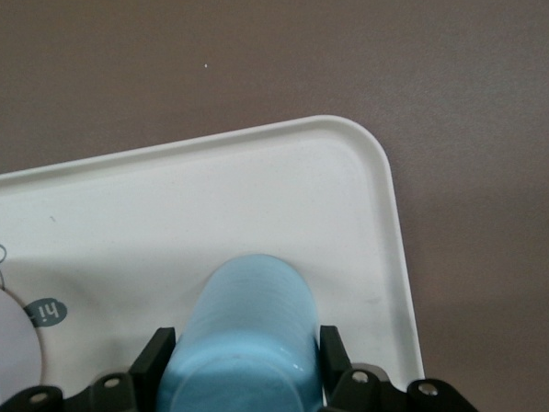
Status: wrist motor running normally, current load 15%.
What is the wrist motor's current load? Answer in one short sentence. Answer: The wrist motor's current load is 15%.
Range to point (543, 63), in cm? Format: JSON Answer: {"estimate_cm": 19.3}
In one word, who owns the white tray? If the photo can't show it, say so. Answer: Unknown
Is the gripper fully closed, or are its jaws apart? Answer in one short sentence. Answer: The jaws are apart, with a light blue object between them.
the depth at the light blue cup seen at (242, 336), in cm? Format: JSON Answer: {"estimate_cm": 12.4}
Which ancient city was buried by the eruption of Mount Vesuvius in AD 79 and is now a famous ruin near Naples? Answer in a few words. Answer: The Roman city of Pompeii
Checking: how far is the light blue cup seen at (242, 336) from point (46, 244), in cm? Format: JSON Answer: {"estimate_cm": 13.9}
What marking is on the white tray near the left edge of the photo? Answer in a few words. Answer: A dark grey bubble reading "hi!"
